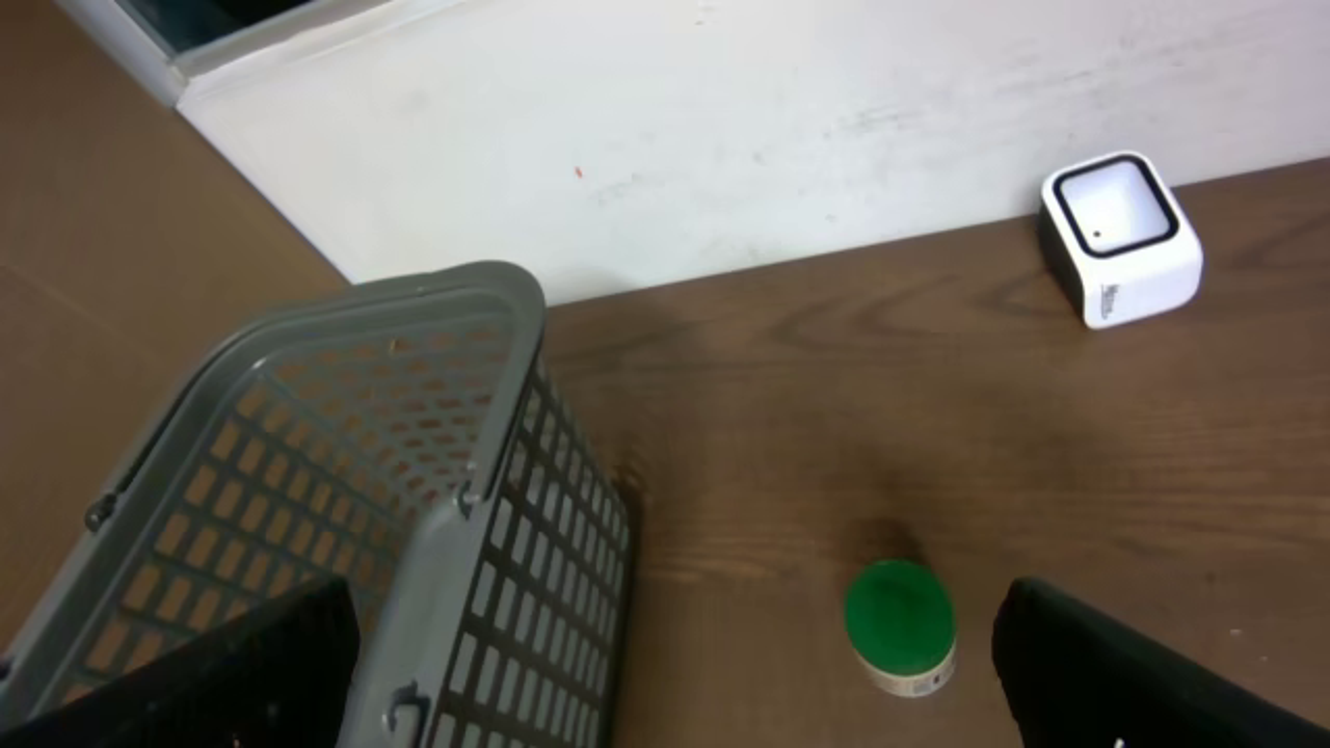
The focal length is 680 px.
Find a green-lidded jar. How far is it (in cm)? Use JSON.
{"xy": [898, 603], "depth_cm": 41.6}
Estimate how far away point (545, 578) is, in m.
0.402
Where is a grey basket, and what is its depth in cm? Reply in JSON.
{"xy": [366, 453], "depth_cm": 58.1}
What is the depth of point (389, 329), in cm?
46.8
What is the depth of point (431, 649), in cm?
28.7
